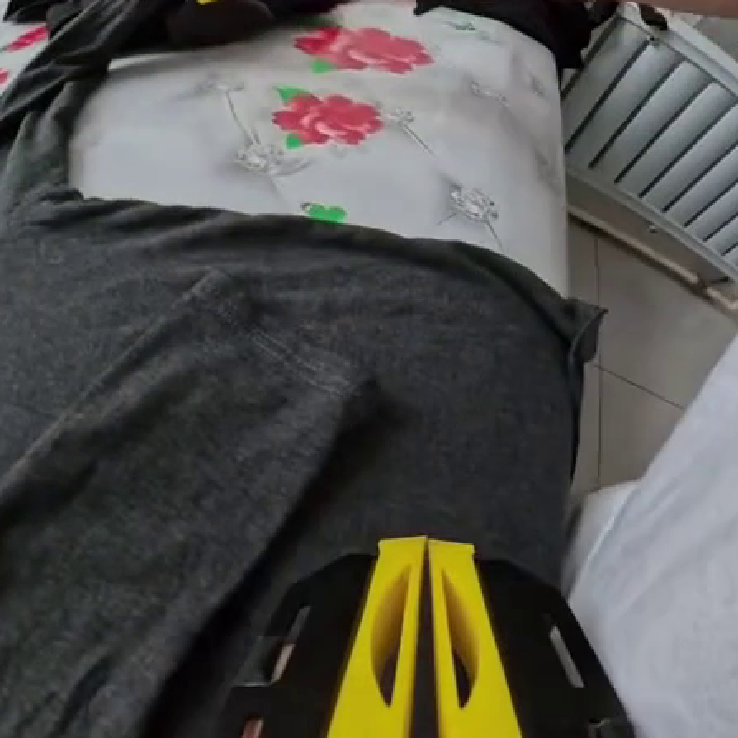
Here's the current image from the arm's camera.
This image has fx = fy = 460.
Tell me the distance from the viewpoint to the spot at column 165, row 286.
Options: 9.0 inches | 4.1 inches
9.0 inches
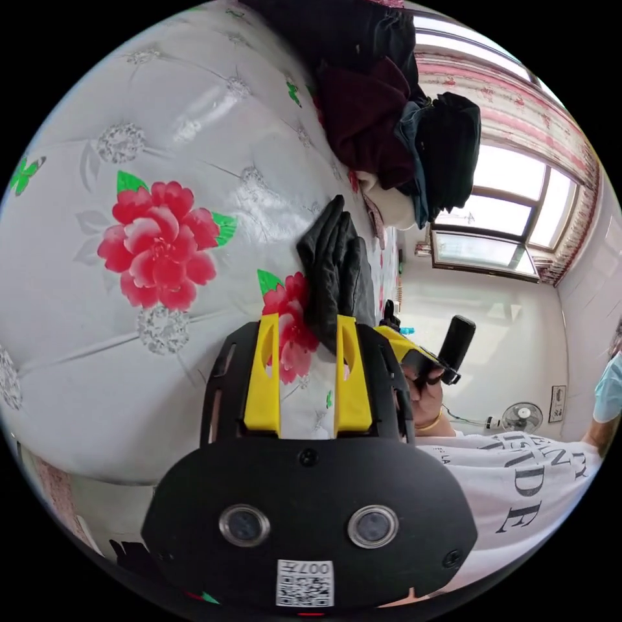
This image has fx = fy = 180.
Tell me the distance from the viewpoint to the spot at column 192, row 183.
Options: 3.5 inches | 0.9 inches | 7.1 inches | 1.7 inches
3.5 inches
